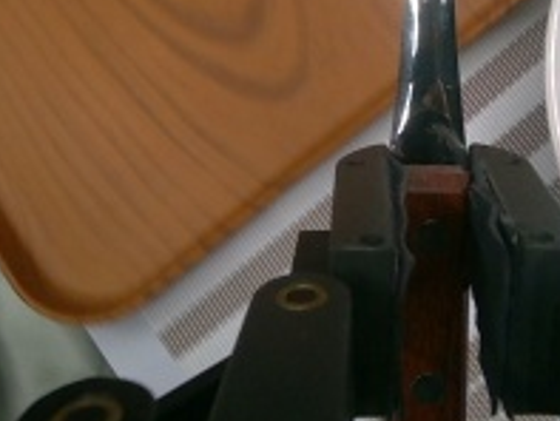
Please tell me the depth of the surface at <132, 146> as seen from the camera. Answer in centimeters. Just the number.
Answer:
24
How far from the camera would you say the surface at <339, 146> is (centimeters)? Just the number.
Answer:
22
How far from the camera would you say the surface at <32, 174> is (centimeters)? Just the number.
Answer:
25
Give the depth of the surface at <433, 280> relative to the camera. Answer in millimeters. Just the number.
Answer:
90
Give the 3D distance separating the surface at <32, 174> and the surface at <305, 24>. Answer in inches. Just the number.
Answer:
5
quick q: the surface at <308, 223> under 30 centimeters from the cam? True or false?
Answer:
true
